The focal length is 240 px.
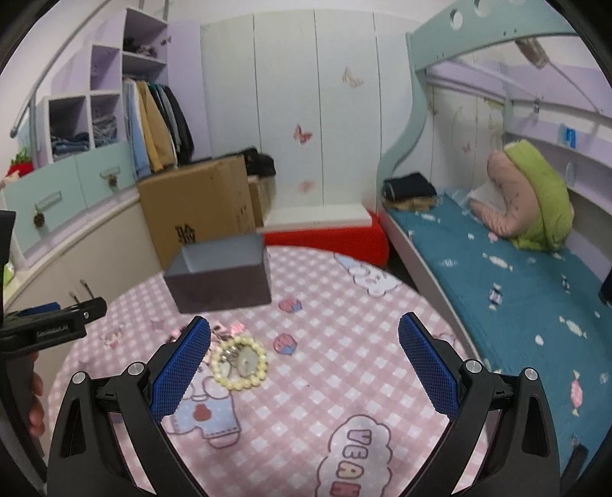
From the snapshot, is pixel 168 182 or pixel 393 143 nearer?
pixel 168 182

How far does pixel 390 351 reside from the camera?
232 millimetres

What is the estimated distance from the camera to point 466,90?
42.55 inches

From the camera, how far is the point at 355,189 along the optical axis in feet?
5.170

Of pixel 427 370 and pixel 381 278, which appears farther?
pixel 381 278

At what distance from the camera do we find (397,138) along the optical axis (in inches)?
53.85

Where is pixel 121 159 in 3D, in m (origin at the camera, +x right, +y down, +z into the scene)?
(-0.872, -0.462, 0.830)

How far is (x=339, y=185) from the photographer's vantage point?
5.152 ft

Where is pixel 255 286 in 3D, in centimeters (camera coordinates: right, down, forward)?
(-6.1, 4.1, 30.3)

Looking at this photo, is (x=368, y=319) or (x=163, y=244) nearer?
(x=368, y=319)

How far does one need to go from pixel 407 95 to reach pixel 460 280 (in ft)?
4.120

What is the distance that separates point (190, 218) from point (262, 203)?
0.546 meters

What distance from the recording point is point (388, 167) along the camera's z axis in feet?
4.775

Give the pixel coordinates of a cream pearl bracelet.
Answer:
[240,362]

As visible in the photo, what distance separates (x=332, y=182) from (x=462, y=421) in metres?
1.620

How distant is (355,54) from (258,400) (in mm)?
1739

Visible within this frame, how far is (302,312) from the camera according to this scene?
0.304 m

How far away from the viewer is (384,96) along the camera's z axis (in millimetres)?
1229
